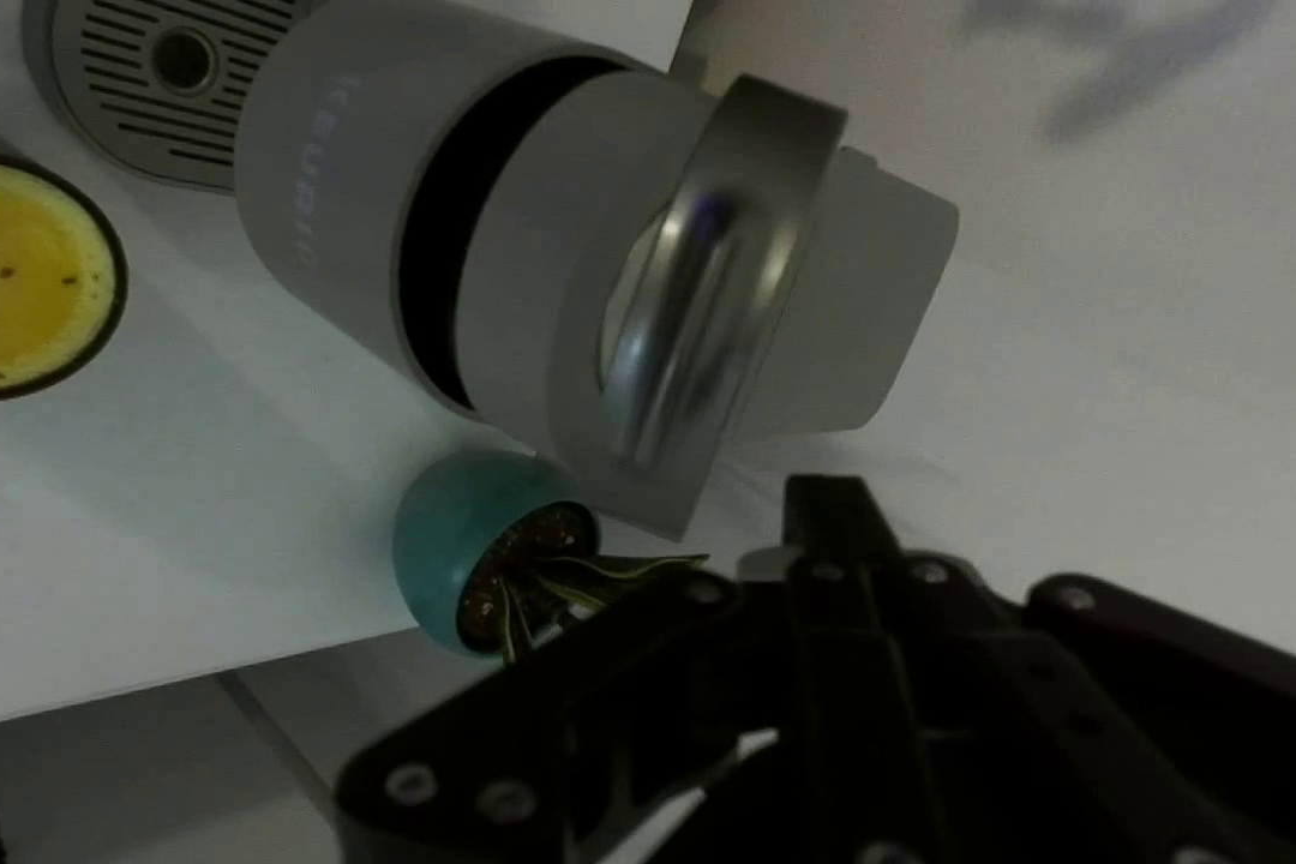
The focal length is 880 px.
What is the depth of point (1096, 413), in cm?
72.6
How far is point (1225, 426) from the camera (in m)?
0.670
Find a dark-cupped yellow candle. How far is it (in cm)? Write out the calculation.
Location: (11, 259)
Edges: (13, 167), (13, 389)
Apparent size = 389 - 167 = 222 px
True size ~ 8.4 cm
Depth = focal length * true size / apparent size = 880 * 8.4 / 222 = 33.3 cm
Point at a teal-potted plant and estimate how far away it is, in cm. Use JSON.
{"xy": [508, 574], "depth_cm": 60.8}
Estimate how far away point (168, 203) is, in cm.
43.0
